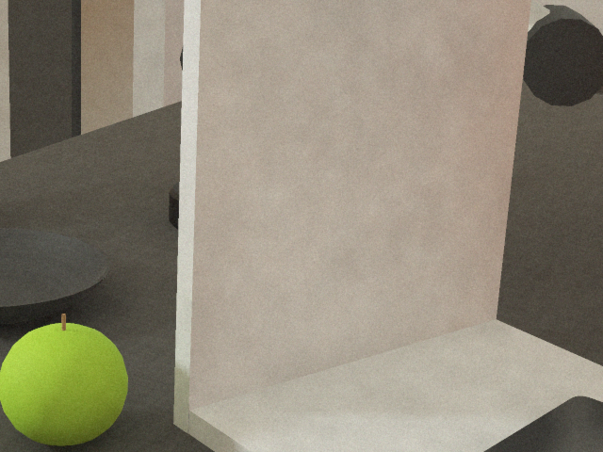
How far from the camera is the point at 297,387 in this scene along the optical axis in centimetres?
83.6

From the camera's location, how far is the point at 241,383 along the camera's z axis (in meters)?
0.82

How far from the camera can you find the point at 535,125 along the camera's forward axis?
1680mm

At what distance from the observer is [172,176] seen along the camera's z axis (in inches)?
53.36

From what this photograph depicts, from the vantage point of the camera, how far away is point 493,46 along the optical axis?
88.3cm

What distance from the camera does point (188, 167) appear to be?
0.75 m

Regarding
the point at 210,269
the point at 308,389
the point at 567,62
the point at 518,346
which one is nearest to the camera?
the point at 210,269

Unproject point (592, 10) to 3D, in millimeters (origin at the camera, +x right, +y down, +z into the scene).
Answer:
(836, -619, 3633)

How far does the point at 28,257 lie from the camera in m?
1.05

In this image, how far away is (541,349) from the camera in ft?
3.02

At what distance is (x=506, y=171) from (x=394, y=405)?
212 mm

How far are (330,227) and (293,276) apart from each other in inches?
1.61

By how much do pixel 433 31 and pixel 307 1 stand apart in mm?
114

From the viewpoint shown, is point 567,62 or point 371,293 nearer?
point 371,293

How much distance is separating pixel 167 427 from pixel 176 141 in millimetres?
729

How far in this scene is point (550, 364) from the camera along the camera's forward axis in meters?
0.89

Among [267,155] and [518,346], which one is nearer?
[267,155]

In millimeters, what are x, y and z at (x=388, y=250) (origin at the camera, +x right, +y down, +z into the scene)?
(60, 17, 873)

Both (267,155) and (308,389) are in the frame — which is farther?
(308,389)

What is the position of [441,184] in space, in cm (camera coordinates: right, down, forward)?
(9.8, -2.9, 88.8)

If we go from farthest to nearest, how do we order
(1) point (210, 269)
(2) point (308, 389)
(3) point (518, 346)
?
(3) point (518, 346) → (2) point (308, 389) → (1) point (210, 269)

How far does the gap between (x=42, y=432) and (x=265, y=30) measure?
27.3 cm

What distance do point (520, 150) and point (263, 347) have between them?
802 millimetres
